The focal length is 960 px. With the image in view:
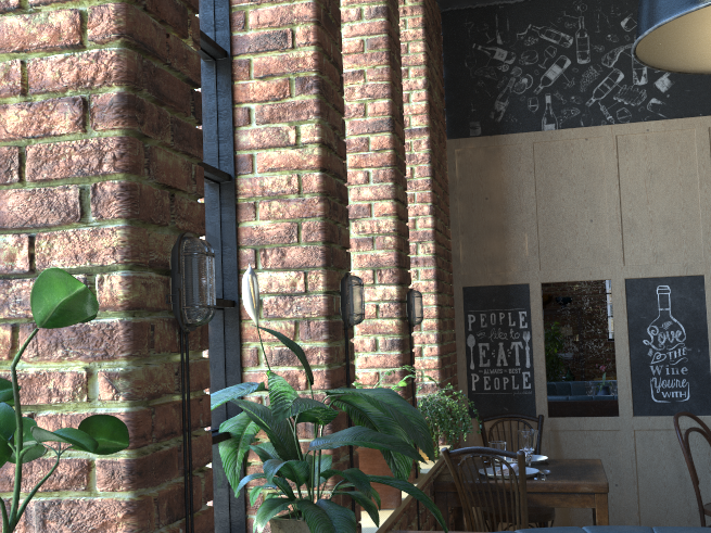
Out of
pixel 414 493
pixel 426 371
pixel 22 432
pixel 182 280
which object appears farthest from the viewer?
pixel 426 371

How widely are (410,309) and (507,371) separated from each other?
6.39 ft

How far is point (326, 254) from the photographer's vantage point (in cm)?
254

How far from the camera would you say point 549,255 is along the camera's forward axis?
5.59m

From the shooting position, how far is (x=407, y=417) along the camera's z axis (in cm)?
206

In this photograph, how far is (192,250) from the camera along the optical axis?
1.46 meters

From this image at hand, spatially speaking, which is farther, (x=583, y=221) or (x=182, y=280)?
(x=583, y=221)

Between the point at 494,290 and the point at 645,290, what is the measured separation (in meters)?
0.82

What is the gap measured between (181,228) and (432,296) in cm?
346

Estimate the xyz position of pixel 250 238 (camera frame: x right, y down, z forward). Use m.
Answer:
(-0.29, -0.08, 2.58)

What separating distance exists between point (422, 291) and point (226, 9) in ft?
8.37

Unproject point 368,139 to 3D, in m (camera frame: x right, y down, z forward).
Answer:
(0.05, -0.50, 3.78)

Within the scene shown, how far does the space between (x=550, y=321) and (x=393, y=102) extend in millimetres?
2205

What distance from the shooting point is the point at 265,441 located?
255 cm

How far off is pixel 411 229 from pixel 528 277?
3.22 feet

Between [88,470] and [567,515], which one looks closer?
[88,470]

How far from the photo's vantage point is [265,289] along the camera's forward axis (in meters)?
2.56

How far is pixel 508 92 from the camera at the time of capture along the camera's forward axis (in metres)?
5.71

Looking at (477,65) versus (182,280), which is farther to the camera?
(477,65)

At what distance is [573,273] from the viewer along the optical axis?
18.2 ft

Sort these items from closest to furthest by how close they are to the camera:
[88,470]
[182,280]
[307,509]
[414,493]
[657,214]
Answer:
[88,470], [182,280], [307,509], [414,493], [657,214]

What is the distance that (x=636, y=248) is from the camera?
5.50 meters

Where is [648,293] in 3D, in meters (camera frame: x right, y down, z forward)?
(1.63, 0.15, 5.47)
